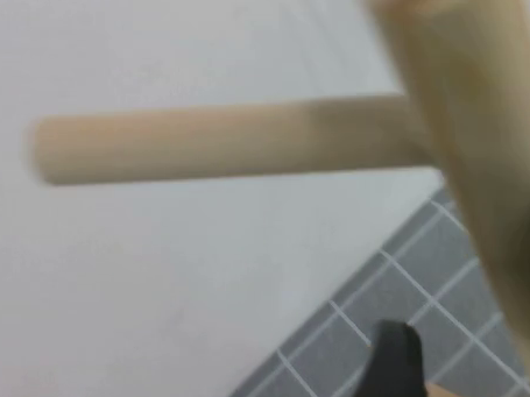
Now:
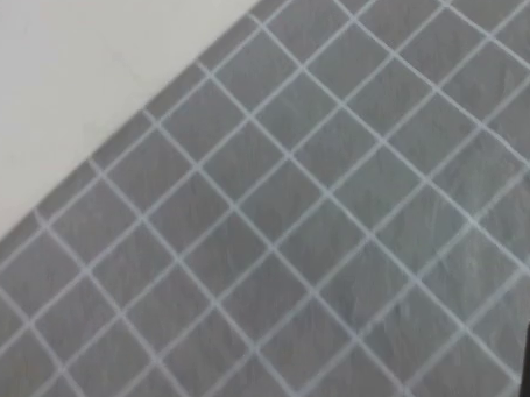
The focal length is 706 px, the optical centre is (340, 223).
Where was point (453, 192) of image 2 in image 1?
out of view
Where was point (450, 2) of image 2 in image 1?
out of view
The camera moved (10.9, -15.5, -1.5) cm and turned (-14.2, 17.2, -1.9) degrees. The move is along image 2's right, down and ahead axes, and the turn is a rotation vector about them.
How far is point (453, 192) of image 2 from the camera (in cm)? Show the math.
Match in image 1: out of view, so can't triangulate
Depth ≈ 49.6 cm
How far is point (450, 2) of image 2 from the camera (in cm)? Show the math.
Match in image 1: out of view, so can't triangulate
Depth ≈ 55.4 cm
